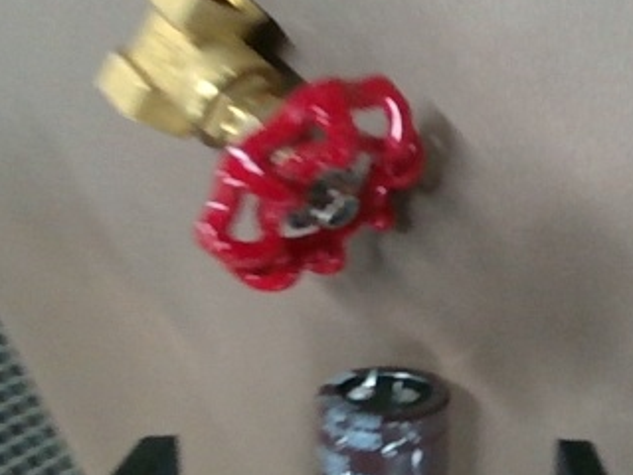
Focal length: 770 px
### Turn the image a quarter turn counterclockwise. Which of the brass valve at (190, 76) or the red valve wheel would then be further left?
Options: the red valve wheel | the brass valve
the brass valve

### In the camera image, which one lacks the other on its right side: the brass valve or the dark brown capacitor?
Options: the dark brown capacitor | the brass valve
the dark brown capacitor

### After spinning the image half a turn, is the brass valve on the right-hand side?
Options: yes | no
yes

### Scanning upward from the bottom edge of the image, which of the dark brown capacitor or the brass valve do you hit last?
Options: the brass valve | the dark brown capacitor
the brass valve

